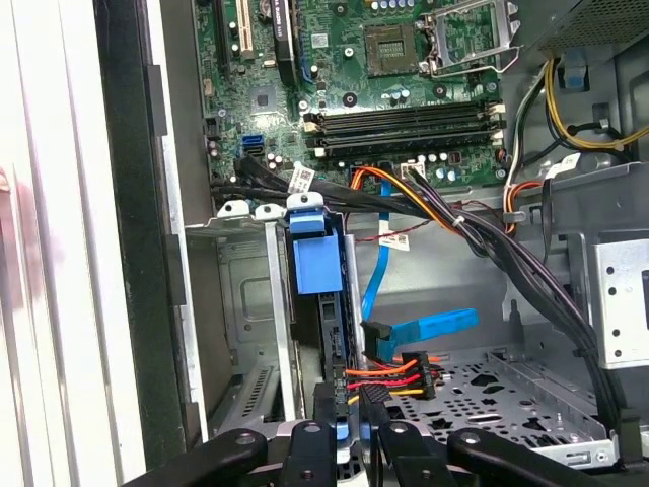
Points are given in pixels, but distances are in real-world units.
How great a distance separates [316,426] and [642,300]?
0.17 meters

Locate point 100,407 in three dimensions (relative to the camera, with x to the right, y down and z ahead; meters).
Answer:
(-0.194, 0.140, 0.350)

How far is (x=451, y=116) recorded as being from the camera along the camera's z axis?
324mm

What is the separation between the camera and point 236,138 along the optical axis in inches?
12.90

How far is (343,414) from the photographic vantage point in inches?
7.30

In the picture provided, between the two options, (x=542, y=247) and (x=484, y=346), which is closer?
(x=542, y=247)

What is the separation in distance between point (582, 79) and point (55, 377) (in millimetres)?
526

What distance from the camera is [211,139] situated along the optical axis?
321 millimetres

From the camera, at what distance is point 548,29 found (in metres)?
0.27

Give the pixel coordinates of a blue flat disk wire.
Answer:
(426,331)

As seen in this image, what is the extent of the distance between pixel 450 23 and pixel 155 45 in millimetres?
253

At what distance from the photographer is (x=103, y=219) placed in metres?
0.35

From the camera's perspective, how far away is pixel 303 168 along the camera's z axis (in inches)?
10.07

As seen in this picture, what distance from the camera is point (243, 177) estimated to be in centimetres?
29.9

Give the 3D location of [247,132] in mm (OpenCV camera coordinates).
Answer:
(-60, -94, 328)

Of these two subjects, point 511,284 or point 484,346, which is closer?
point 511,284

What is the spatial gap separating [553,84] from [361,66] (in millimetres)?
167

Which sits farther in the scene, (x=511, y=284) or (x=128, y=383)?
(x=128, y=383)

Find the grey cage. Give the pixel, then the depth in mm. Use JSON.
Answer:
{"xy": [242, 295], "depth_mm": 343}
